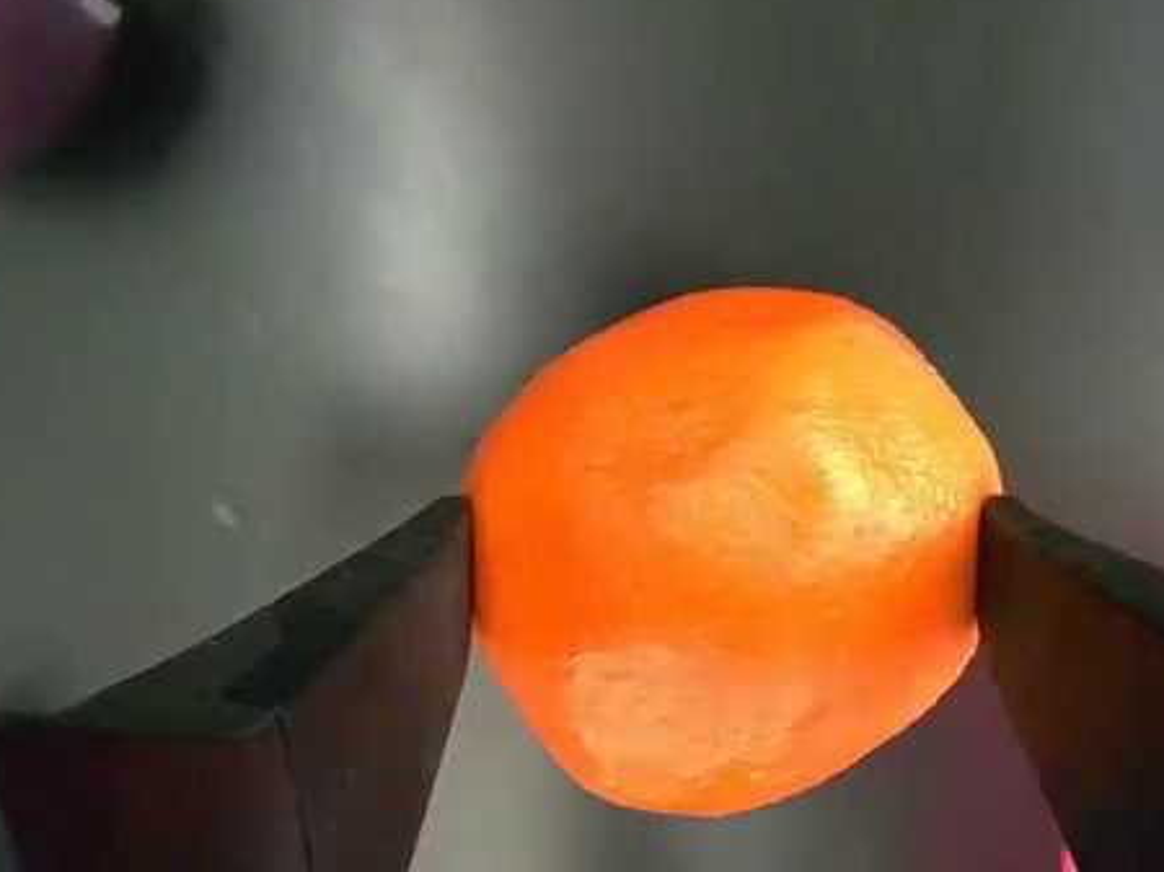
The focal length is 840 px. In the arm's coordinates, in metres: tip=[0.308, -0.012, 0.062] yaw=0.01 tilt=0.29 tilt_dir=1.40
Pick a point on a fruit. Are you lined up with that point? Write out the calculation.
Fruit: at (733, 479)
Spot straight below the gripper: (745, 546)
Offset right in the picture ≈ -0.004 m
Offset up in the picture ≈ 0.011 m
Picture right, in the arm's axes = (cos(yaw), sin(yaw)) = (cos(0.01), sin(0.01)) = (1.000, 0.010)
Picture up, in the arm's axes = (-sin(yaw), cos(yaw)) = (-0.010, 1.000)
Move = offset right * picture right + offset up * picture up = -0.004 * (1.000, 0.010) + 0.011 * (-0.010, 1.000) = (-0.004, 0.011) m
New position = tip + move = (0.308, -0.012) + (-0.004, 0.011) = (0.304, -0.001) m
Length of the move = sqrt((-0.004)^2 + 0.011^2) = 0.012 m
Lined up (within 0.02 m)? 0.012 < 0.02, so yes
